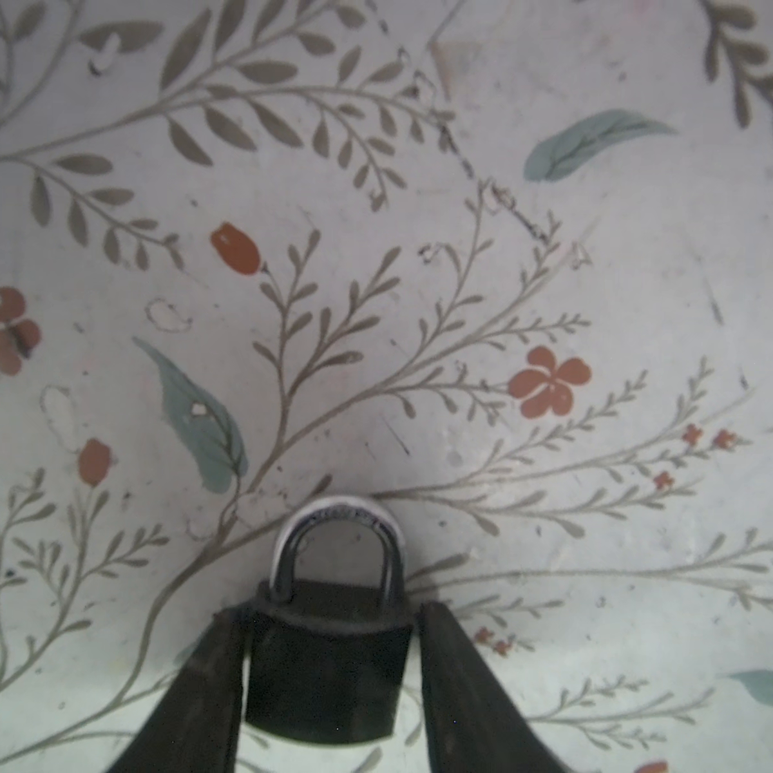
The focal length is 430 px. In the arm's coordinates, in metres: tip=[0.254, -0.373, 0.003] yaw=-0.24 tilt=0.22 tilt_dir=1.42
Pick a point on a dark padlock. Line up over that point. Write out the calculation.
Dark padlock: at (323, 668)
Where the gripper would land: (332, 632)
Error right in the picture ~ -0.001 m
Error up in the picture ~ 0.001 m
Picture right, in the arm's axes = (cos(yaw), sin(yaw)) = (cos(-0.24), sin(-0.24)) = (0.971, -0.238)
Picture up, in the arm's axes = (-sin(yaw), cos(yaw)) = (0.238, 0.971)
Move = error right * picture right + error up * picture up = -0.001 * (0.971, -0.238) + 0.001 * (0.238, 0.971) = (-0.001, 0.001) m
Target = tip + move = (0.254, -0.373) + (-0.001, 0.001) = (0.253, -0.372) m
Distance to move = sqrt((-0.001)**2 + 0.001**2) = 0.001 m
Lined up to begin with (within 0.02 m)? 0.001 < 0.02, so yes
